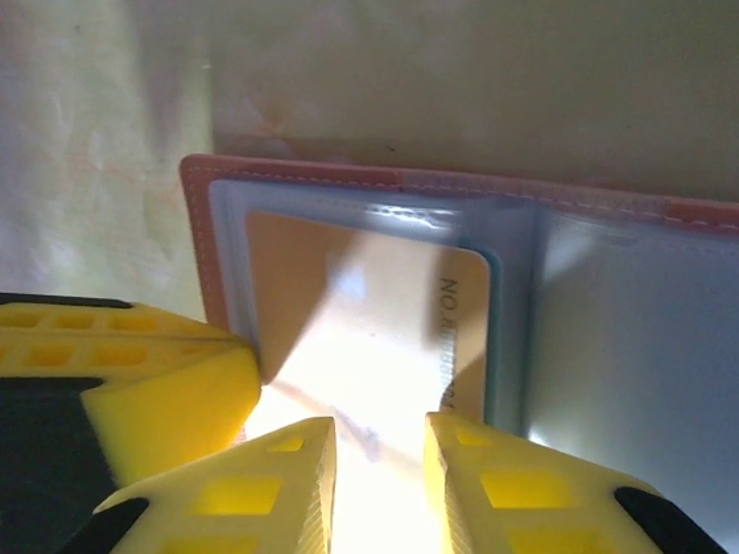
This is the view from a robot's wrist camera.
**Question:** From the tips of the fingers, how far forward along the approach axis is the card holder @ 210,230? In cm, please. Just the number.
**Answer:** 4.6

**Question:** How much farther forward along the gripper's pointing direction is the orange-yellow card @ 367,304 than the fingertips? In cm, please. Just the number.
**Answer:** 1.2

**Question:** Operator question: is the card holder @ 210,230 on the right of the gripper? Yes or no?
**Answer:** no

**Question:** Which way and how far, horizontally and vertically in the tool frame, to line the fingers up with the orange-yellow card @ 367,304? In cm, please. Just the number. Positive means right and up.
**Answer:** -0.2, 2.1

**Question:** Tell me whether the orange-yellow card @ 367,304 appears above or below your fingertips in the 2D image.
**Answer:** above

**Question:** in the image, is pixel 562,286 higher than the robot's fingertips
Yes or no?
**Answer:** yes

